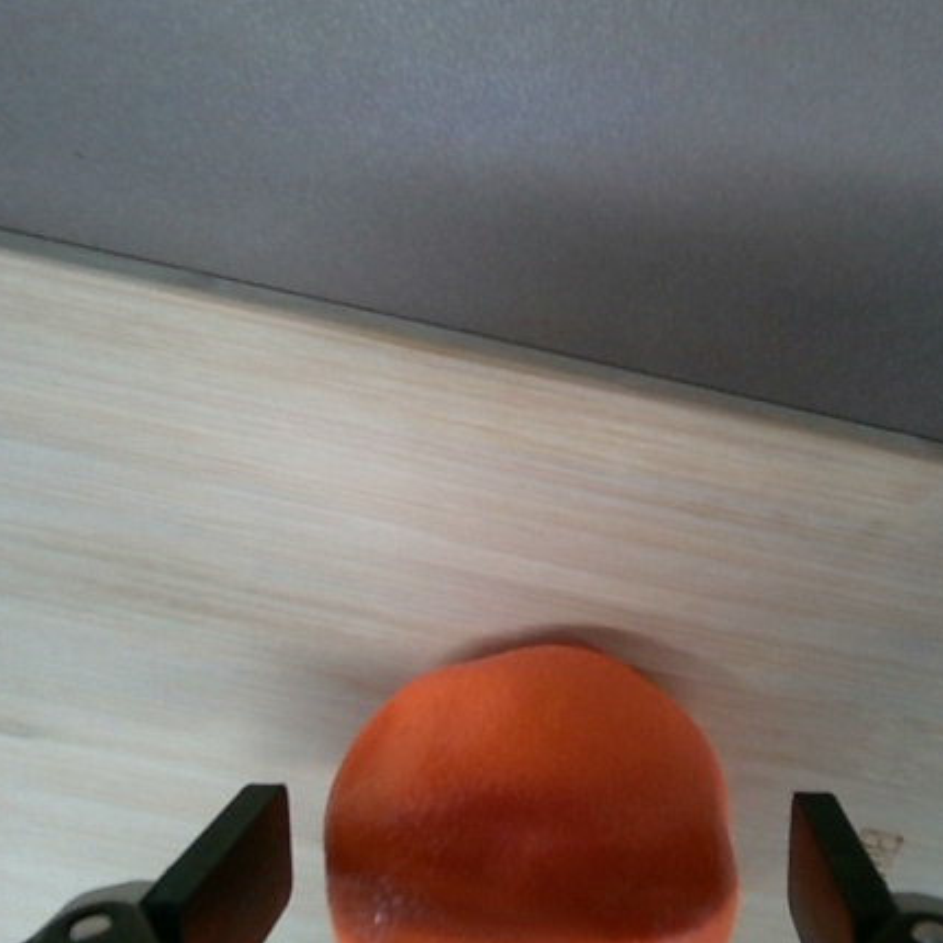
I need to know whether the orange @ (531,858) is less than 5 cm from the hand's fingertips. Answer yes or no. Yes
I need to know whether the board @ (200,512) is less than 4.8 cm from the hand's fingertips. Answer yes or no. No
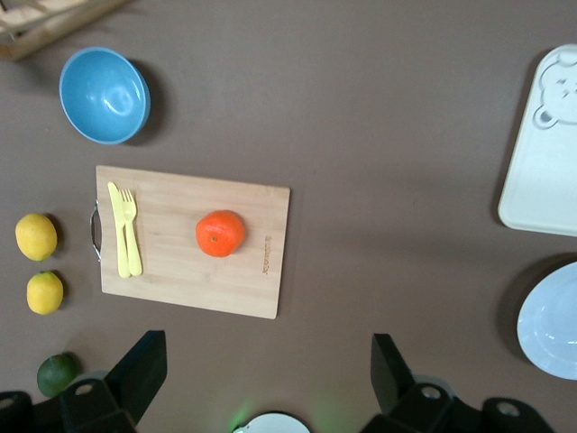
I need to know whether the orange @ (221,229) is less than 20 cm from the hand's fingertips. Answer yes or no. No
